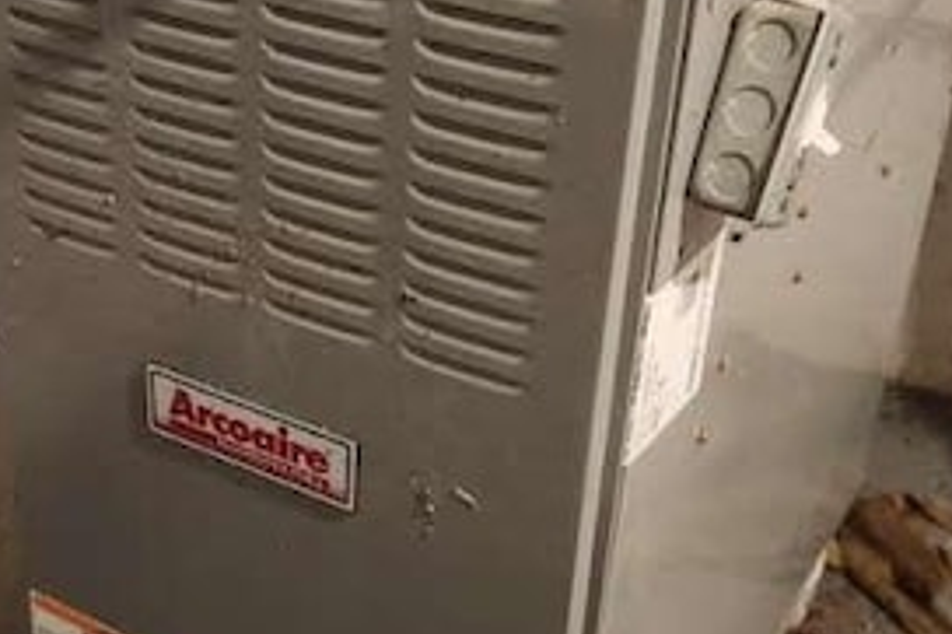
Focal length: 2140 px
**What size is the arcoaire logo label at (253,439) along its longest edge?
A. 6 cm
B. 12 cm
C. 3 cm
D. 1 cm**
B

